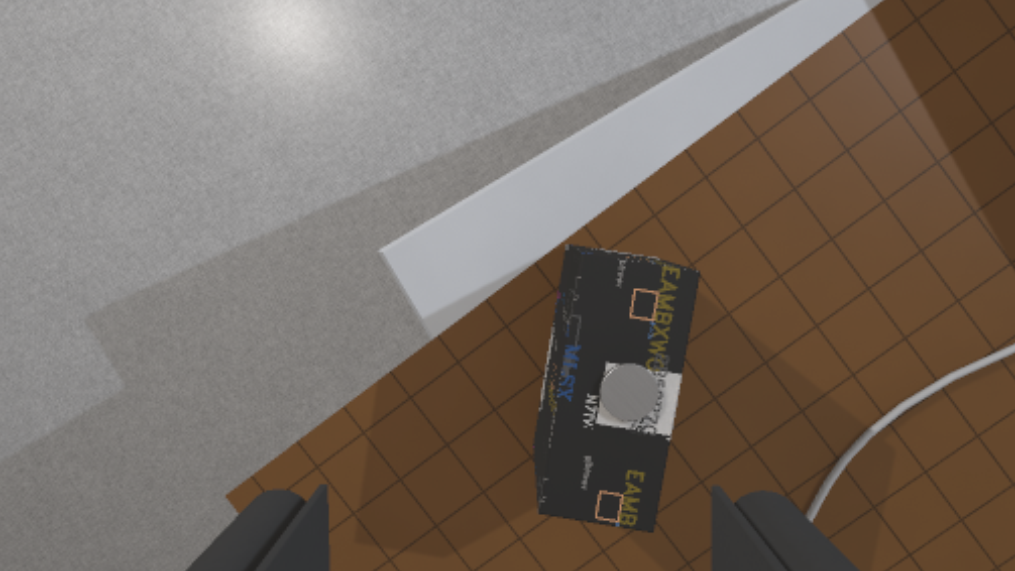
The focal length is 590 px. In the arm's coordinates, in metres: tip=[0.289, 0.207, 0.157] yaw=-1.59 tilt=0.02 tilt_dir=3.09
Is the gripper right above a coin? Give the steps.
Coin: pixel (628, 392)
Where the gripper would land: (516, 336)
Gap right in the picture ≈ 0.036 m
Gap up in the picture ≈ -0.006 m
Picture right, in the arm's axes = (cos(yaw), sin(yaw)) = (cos(-1.59), sin(-1.59)) = (-0.019, -1.000)
Picture up, in the arm's axes = (-sin(yaw), cos(yaw)) = (1.000, -0.019)
Move = gap right · picture right + gap up · picture up = 0.036 · (-0.019, -1.000) + (-0.006) · (1.000, -0.019) = (-0.007, -0.036) m
Goal = tip + move = (0.289, 0.207) + (-0.007, -0.036) = (0.282, 0.171) m
Length of the move = √((-0.007)² + (-0.036)²) = 0.037 m
Lined up (within 0.02 m)? 0.037 ≥ 0.02, so no
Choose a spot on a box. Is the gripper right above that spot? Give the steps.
Box: pixel (602, 337)
Where the gripper would land: (516, 336)
Gap right in the picture ≈ 0.028 m
Gap up in the picture ≈ 0.012 m
Picture right, in the arm's axes = (cos(yaw), sin(yaw)) = (cos(-1.59), sin(-1.59)) = (-0.019, -1.000)
Picture up, in the arm's axes = (-sin(yaw), cos(yaw)) = (1.000, -0.019)
Move = gap right · picture right + gap up · picture up = 0.028 · (-0.019, -1.000) + 0.012 · (1.000, -0.019) = (0.011, -0.028) m
Goal = tip + move = (0.289, 0.207) + (0.011, -0.028) = (0.300, 0.179) m
Length of the move = √(0.011² + (-0.028)²) = 0.030 m
Lined up (within 0.02 m)? 0.030 ≥ 0.02, so no
